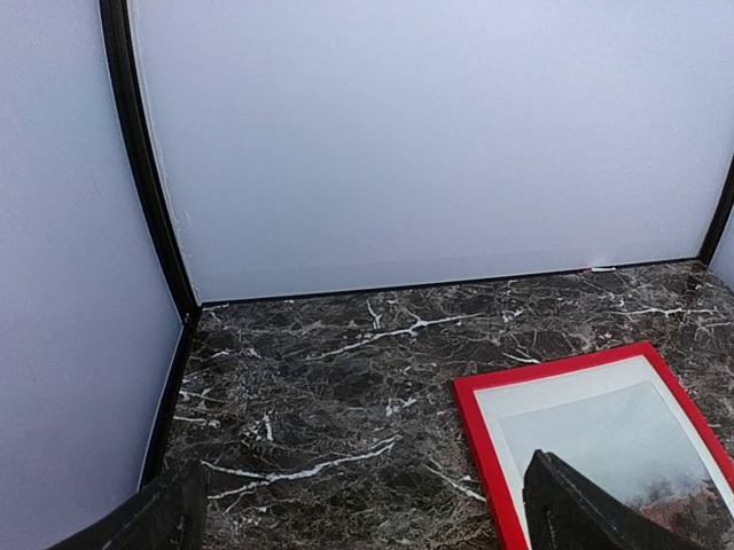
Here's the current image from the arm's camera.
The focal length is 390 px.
<question>What depth does the camera see point (297, 270) at (meters)?</question>
<answer>0.658 m.</answer>
<question>Please report the distance between the lens and point (140, 25). (Unit: meters)</question>
<answer>0.407 m.</answer>
<question>Depth reading at point (497, 34) (meters)?</question>
<answer>0.466 m.</answer>
